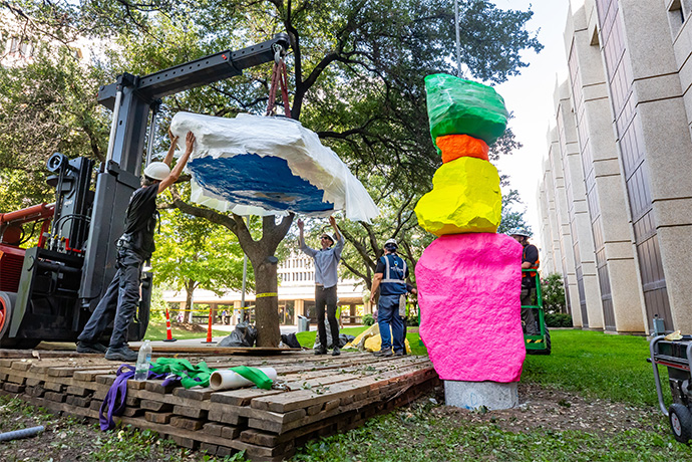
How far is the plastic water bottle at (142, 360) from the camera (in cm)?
330.9
